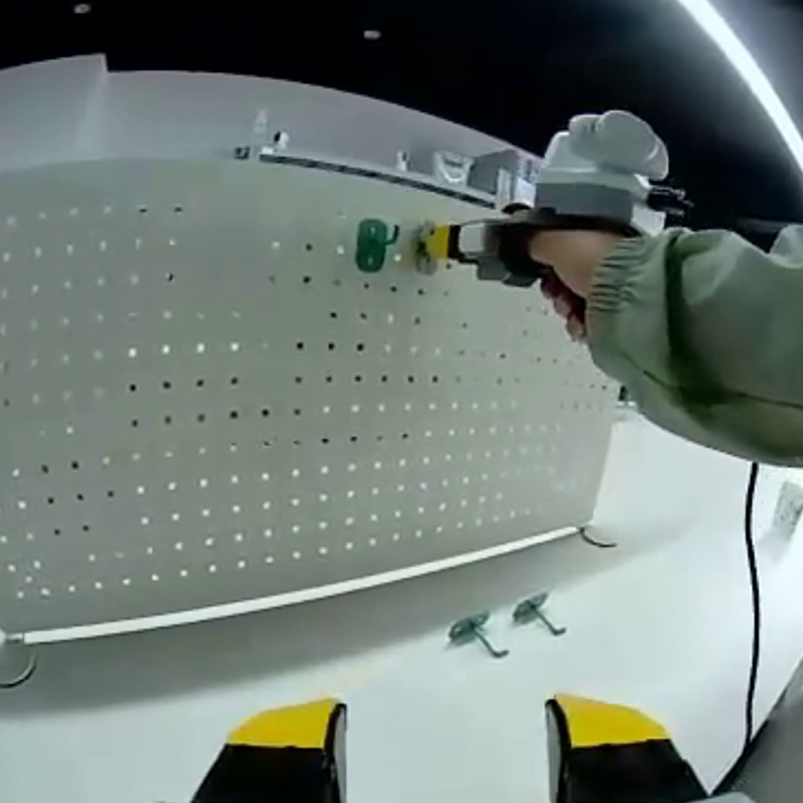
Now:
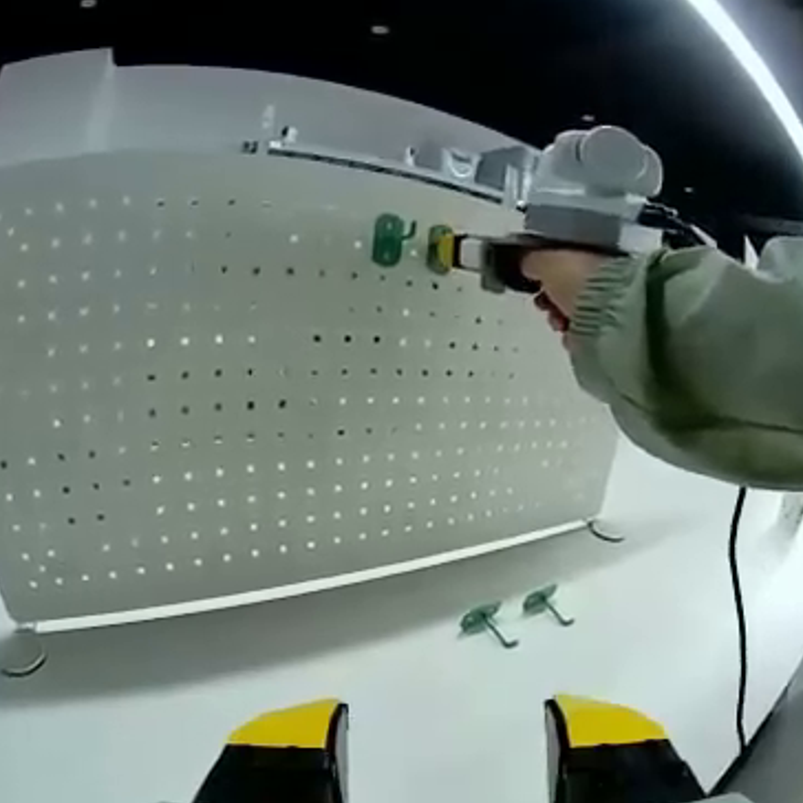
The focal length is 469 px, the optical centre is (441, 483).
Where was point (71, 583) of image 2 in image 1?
[58, 594]
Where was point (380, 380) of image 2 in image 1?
[363, 388]
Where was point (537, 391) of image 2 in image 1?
[526, 397]
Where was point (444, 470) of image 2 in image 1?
[432, 478]
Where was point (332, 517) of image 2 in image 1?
[317, 527]
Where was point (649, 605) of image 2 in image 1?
[642, 612]
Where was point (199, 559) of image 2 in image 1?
[185, 570]
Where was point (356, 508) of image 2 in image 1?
[342, 518]
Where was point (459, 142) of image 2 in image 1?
[452, 146]
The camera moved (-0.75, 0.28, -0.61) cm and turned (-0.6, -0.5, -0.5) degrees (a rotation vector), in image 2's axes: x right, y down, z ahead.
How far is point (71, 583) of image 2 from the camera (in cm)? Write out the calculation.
In image 1: (58, 594)
Lens distortion: too large to triangulate
Depth by eye ≈ 28.3 cm
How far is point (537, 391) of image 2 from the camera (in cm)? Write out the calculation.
In image 1: (526, 397)
Lens distortion: small
Corrected for the turn = (526, 397) rotated by (0.6, 0.5, 0.5) degrees = (531, 393)
Disparity in x = 531 - 537 = -6 px, too small to triangulate
Depth by eye ≈ 48.9 cm
